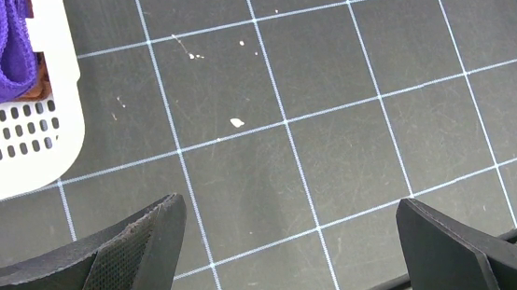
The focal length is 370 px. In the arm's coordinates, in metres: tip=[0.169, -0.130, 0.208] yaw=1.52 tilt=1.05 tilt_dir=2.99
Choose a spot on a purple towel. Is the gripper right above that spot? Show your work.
Purple towel: pixel (17, 57)
Going straight down, the gripper lands at: (254, 214)
Offset right in the image ≈ -0.172 m
Offset up in the image ≈ 0.104 m
Image right, in the arm's axes = (cos(yaw), sin(yaw)) = (cos(1.52), sin(1.52)) = (0.051, 0.999)
Image up, in the arm's axes = (-sin(yaw), cos(yaw)) = (-0.999, 0.051)
Move = offset right × image right + offset up × image up = -0.172 × (0.051, 0.999) + 0.104 × (-0.999, 0.051) = (-0.113, -0.167) m
New position = tip + move = (0.169, -0.130) + (-0.113, -0.167) = (0.056, -0.297) m
Distance to move = √((-0.113)² + (-0.167)²) = 0.202 m
Lined up (within 0.02 m)? 0.202 ≥ 0.02, so no
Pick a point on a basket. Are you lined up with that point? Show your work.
Basket: pixel (42, 131)
Going straight down, the gripper lands at: (254, 214)
Offset right in the image ≈ -0.183 m
Offset up in the image ≈ 0.068 m
Image right, in the arm's axes = (cos(yaw), sin(yaw)) = (cos(1.52), sin(1.52)) = (0.051, 0.999)
Image up, in the arm's axes = (-sin(yaw), cos(yaw)) = (-0.999, 0.051)
Move = offset right × image right + offset up × image up = -0.183 × (0.051, 0.999) + 0.068 × (-0.999, 0.051) = (-0.077, -0.179) m
New position = tip + move = (0.169, -0.130) + (-0.077, -0.179) = (0.092, -0.309) m
Distance to move = √((-0.077)² + (-0.179)²) = 0.195 m
Lined up (within 0.02 m)? 0.195 ≥ 0.02, so no
